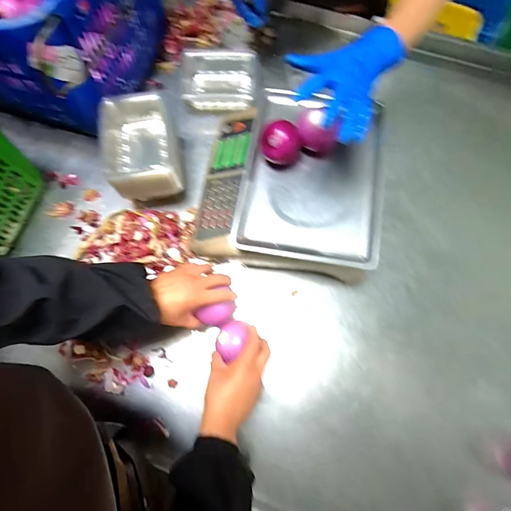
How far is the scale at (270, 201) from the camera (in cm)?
59.6
